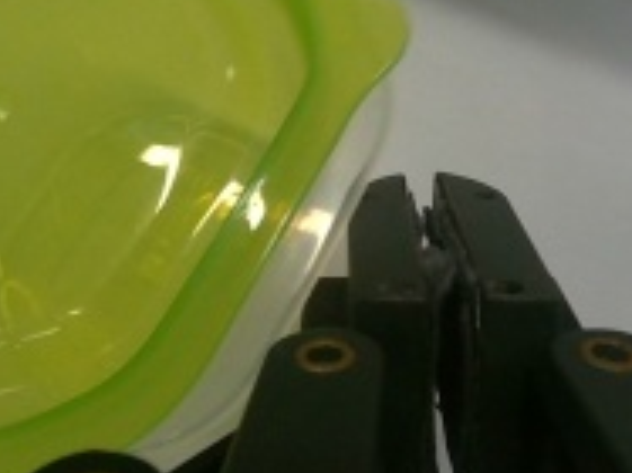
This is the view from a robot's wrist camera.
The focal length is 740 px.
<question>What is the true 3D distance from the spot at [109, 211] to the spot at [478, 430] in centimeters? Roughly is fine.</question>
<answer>About 11 centimeters.</answer>
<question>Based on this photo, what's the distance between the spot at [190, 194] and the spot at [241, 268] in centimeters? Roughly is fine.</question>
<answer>Estimated: 2 centimeters.</answer>
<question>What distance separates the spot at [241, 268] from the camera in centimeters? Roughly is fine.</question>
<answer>It's roughly 14 centimeters from the lens.</answer>
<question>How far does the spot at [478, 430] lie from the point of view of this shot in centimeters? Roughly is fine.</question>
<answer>Estimated at 8 centimeters.</answer>
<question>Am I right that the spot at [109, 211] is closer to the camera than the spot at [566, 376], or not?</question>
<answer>No.</answer>
